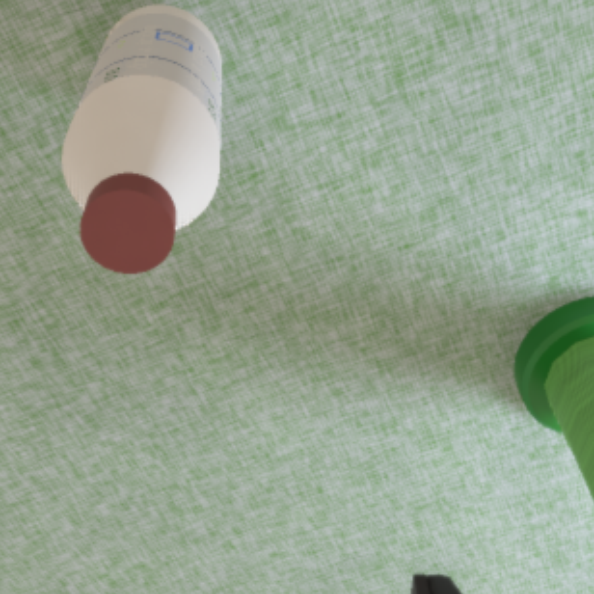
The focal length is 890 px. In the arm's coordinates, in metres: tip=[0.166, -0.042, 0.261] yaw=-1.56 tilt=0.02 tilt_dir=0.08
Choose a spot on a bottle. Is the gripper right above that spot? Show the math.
Bottle: at (145, 137)
Where the gripper would land: (212, 24)
Offset right in the picture ≈ -0.020 m
Offset up in the picture ≈ 0.000 m
Picture right, in the arm's axes = (cos(yaw), sin(yaw)) = (cos(-1.56), sin(-1.56)) = (0.011, -1.000)
Picture up, in the arm's axes = (-sin(yaw), cos(yaw)) = (1.000, 0.011)
Move = offset right * picture right + offset up * picture up = -0.020 * (0.011, -1.000) + 0.000 * (1.000, 0.011) = (0.000, 0.020) m
Goal = tip + move = (0.166, -0.042) + (0.000, 0.020) = (0.166, -0.022) m
Distance to move = sqrt(0.000^2 + 0.020^2) = 0.02000 m
Lined up (within 0.02 m)? 0.02000 >= 0.02, so no
